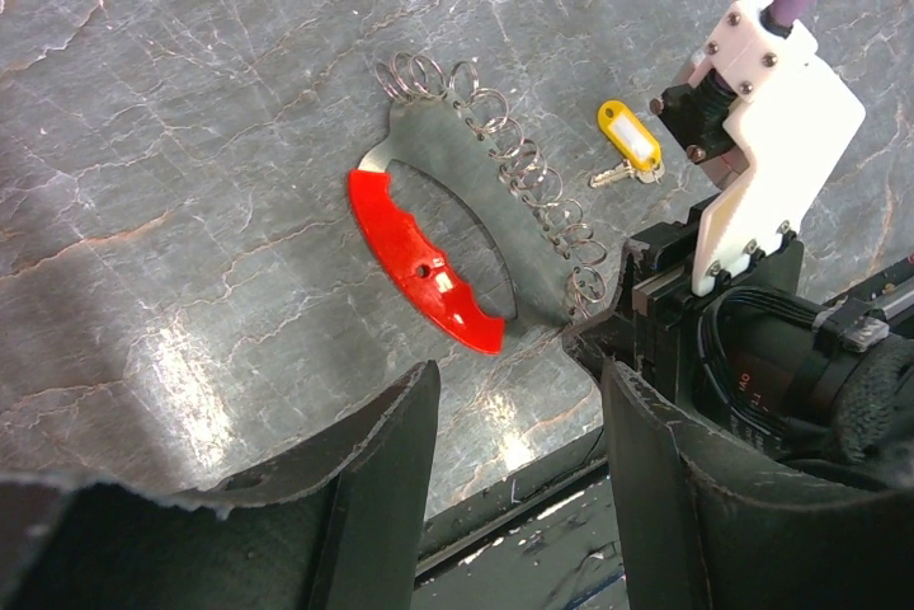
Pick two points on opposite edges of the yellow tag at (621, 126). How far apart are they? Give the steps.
True span ≈ 5.0 cm
Edge pixels: (602, 105), (657, 167)
Span in the image = √((657 − 602)² + (167 − 105)²) = 83 px
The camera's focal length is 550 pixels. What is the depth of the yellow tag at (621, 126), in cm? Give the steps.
Distance = focal length × true span ÷ span in the image = 550 × 5.0 ÷ 83 = 33.1 cm
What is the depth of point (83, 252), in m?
0.23
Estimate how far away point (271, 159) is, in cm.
25.4
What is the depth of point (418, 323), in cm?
28.2
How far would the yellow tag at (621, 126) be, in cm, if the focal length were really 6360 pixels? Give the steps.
Distance = focal length × true span ÷ span in the image = 6360 × 5.0 ÷ 83 = 383.1 cm
